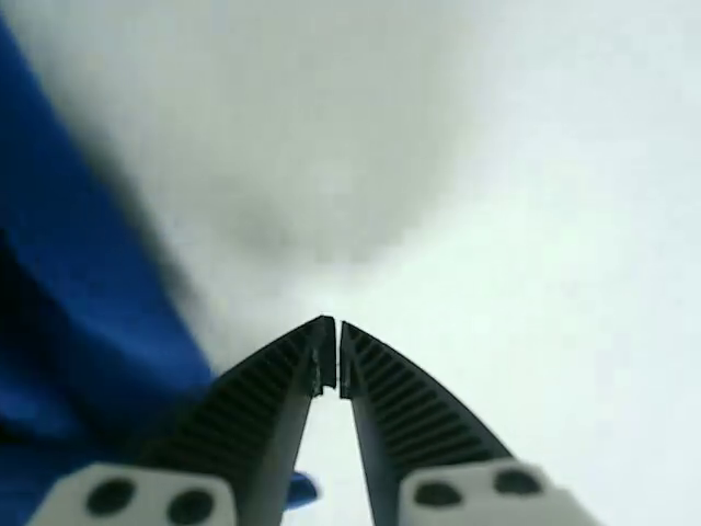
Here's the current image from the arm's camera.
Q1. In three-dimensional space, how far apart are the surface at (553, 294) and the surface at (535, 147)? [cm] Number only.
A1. 4.8

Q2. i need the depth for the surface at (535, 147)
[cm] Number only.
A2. 14.2

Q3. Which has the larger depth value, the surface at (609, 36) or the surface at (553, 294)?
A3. surface at (553, 294)

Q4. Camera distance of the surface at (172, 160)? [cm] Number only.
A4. 13.0

